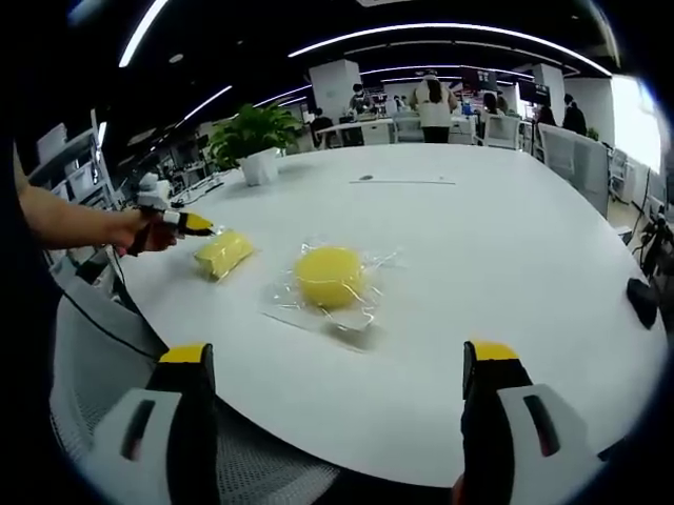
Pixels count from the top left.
Q: Can you estimate how far the surface at <359, 184> is from the surface at <312, 304>?
A: about 0.406 metres
Q: Please identify which of the surface at <314, 362> and the surface at <312, 304> is nearest the camera.
A: the surface at <314, 362>
Q: how much deeper in the frame is the surface at <214, 186> than the surface at <297, 350>
A: about 0.837 metres
Q: How far are the surface at <297, 350> and the surface at <214, 186> from each other?
A: about 1.144 metres
